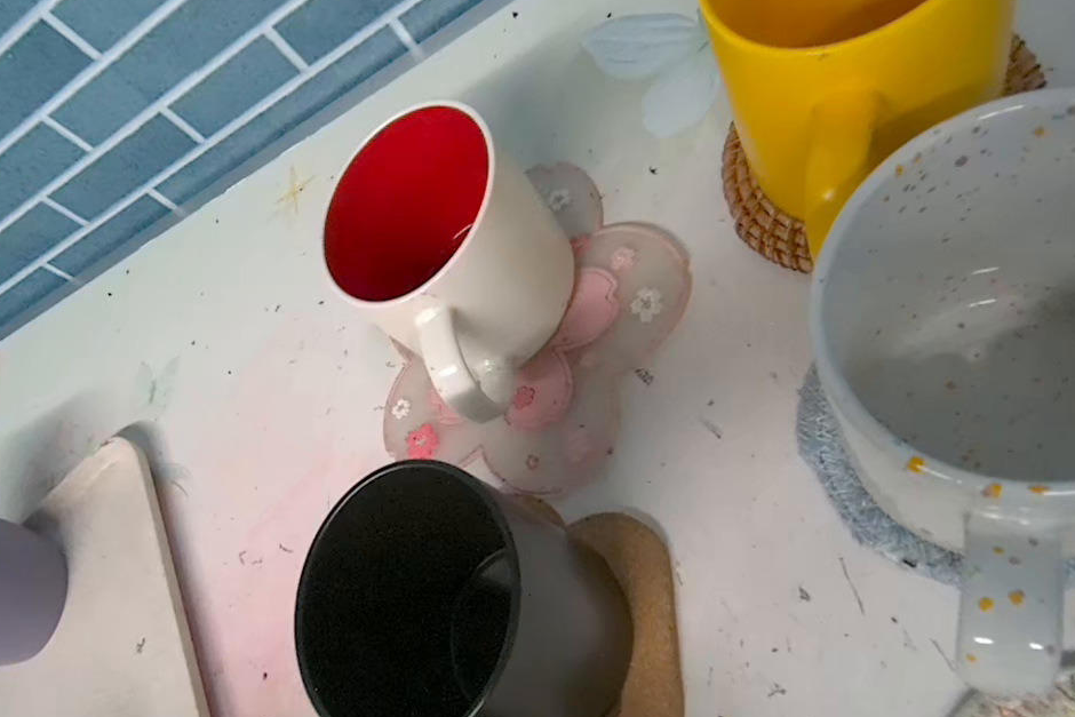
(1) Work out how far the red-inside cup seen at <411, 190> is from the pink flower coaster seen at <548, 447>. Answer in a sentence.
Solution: A straight line from the red-inside cup seen at <411, 190> to the pink flower coaster seen at <548, 447> would be 12.3 centimetres long.
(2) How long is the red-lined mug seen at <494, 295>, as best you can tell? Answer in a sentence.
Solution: The object referred to as the red-lined mug seen at <494, 295> is roughly 11.2 centimetres long.
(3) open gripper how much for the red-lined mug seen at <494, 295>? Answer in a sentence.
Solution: For the red-lined mug seen at <494, 295>, the width is 7.8 centimetres.
